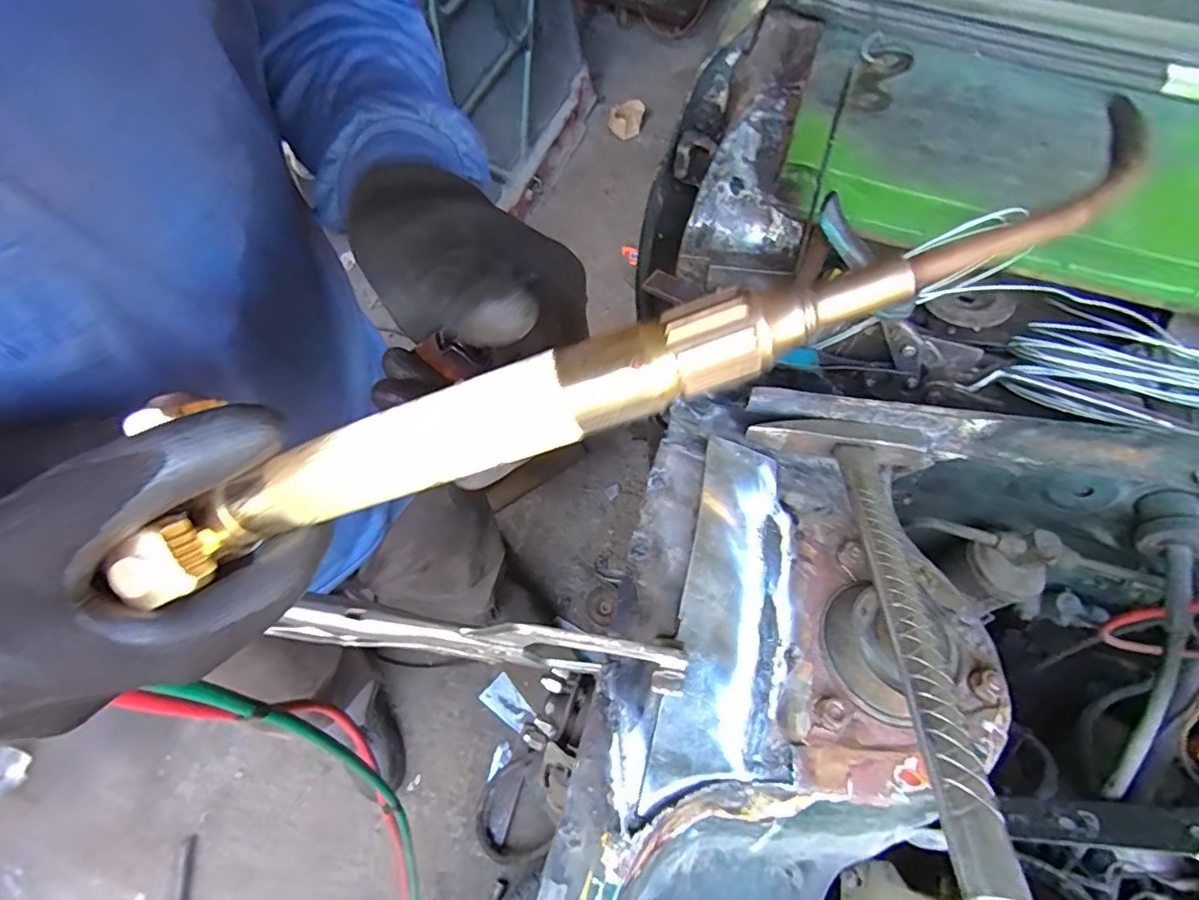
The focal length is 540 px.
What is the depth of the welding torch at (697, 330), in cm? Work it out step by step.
Edges: (111, 587), (1146, 146)
Physical size ≈ 31.9 cm
Size in the image = √((1146 − 111)² + (587 − 146)²) = 1125 px
Depth = focal length × physical size / size in the image = 540 × 31.9 / 1125 = 15.3 cm
